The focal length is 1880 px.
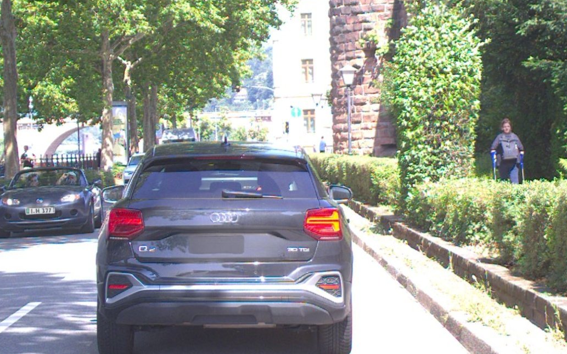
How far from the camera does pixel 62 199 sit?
3309 cm

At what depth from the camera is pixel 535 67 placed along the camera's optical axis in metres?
38.0

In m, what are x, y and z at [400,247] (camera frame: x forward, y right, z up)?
(24.28, 1.51, -0.91)

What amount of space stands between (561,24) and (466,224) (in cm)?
1573

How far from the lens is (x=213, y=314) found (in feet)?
40.2

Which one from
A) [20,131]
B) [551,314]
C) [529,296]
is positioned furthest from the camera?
[20,131]

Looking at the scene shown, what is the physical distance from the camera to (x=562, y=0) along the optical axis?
36168 millimetres

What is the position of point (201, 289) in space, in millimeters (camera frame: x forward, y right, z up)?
(12303, -537, -733)

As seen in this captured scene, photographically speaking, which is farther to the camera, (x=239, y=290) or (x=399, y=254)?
(x=399, y=254)

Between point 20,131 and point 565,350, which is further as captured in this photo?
point 20,131

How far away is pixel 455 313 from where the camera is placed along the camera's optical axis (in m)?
15.4

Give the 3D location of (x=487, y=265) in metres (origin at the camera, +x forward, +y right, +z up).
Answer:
(17.82, 1.93, -0.83)

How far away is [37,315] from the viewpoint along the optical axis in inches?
652

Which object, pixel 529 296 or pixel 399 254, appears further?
pixel 399 254

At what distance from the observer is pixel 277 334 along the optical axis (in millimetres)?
12488

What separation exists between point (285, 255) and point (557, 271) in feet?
12.5

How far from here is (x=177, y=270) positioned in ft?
40.5

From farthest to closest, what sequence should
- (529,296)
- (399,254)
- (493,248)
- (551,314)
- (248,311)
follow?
(399,254)
(493,248)
(529,296)
(551,314)
(248,311)

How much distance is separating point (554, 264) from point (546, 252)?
36 centimetres

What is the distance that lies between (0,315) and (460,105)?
11188 mm

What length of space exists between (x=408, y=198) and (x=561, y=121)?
26.6ft

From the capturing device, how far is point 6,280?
836 inches

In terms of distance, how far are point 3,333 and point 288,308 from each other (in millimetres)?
3609
